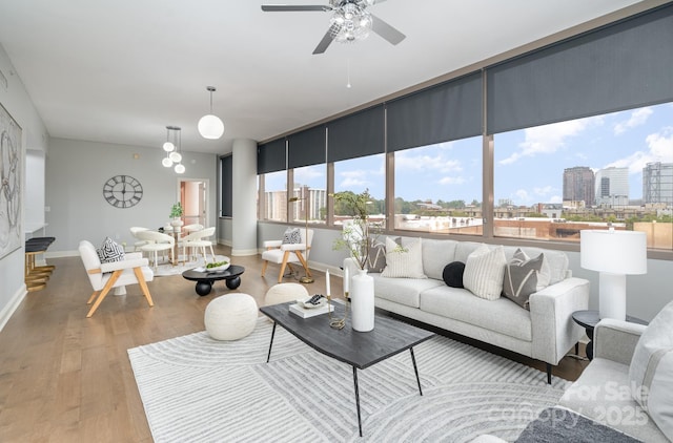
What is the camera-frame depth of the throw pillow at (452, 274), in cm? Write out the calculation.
Edge pixels: (454, 261), (454, 288)
Physical size across the line of sight ≈ 25.7 cm
Size in pixels = 288 - 261 = 27 px
Focal length ≈ 330 px
Depth = focal length · physical size / size in pixels = 330 · 25.7 / 27 = 314.1 cm
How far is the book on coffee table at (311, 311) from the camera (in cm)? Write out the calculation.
Edge pixels: (289, 310), (334, 310)
Physical size across the line of sight ≈ 34.6 cm
Size in pixels = 334 - 289 = 45 px
Depth = focal length · physical size / size in pixels = 330 · 34.6 / 45 = 253.7 cm
